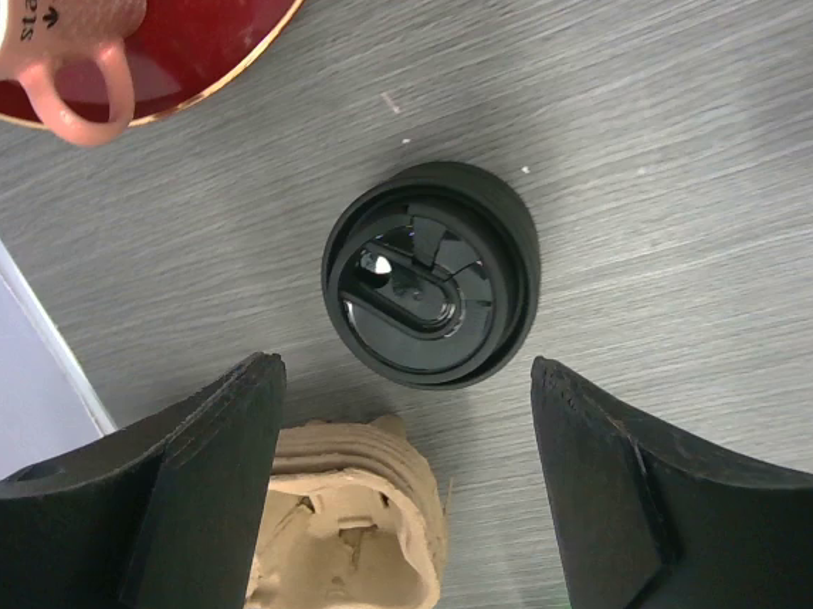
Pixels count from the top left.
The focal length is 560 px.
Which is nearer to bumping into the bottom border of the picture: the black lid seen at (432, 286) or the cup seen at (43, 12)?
the black lid

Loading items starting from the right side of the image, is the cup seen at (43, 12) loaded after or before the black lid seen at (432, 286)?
after

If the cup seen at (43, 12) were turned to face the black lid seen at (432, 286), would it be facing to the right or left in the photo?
right

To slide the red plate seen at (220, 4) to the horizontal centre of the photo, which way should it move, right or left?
right

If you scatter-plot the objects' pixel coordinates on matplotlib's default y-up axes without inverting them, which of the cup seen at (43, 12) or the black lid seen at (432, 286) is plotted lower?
the cup

